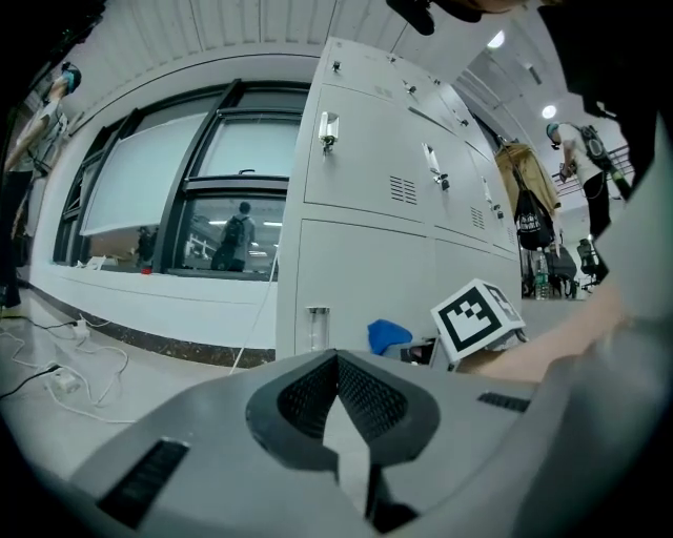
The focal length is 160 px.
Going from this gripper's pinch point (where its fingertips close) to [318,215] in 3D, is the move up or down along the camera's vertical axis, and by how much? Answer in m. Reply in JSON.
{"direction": "up", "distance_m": 0.150}

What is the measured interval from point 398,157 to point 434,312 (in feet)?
1.21

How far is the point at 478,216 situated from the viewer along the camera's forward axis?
385 millimetres

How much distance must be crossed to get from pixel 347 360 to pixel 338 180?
0.990 feet

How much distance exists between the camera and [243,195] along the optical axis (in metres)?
0.99

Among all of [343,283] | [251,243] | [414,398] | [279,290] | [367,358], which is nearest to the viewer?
[414,398]

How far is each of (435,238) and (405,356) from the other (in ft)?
0.89

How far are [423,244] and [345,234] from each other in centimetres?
17.5

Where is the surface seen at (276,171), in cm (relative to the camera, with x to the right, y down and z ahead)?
(-44.3, -74.4, 103.4)

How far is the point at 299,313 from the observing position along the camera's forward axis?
24.8cm

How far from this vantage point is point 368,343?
0.27 meters

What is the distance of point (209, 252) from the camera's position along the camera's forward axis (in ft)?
3.07

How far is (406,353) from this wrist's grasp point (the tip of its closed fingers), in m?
0.13

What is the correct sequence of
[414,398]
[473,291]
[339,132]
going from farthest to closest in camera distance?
1. [339,132]
2. [473,291]
3. [414,398]

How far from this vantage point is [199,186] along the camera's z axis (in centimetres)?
84.5

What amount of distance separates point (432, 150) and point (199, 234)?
1.39 metres

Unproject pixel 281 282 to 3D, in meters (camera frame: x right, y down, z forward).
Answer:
(-0.086, 0.017, 0.246)

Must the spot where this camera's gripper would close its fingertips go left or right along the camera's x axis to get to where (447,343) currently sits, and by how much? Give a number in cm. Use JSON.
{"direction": "right", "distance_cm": 10.9}

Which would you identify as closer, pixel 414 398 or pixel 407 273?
pixel 414 398

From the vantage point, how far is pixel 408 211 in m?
0.31

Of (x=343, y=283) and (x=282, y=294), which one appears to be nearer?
(x=282, y=294)

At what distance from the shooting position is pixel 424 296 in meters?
0.30

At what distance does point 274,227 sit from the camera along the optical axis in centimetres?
104.0

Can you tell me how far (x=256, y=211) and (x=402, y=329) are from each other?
1149 mm

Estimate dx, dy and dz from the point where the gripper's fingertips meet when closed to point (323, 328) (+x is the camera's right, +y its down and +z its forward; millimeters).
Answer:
(-28, 41, 143)

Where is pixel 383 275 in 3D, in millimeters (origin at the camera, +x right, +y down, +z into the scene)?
(88, 9, 286)

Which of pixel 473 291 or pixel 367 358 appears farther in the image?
pixel 473 291
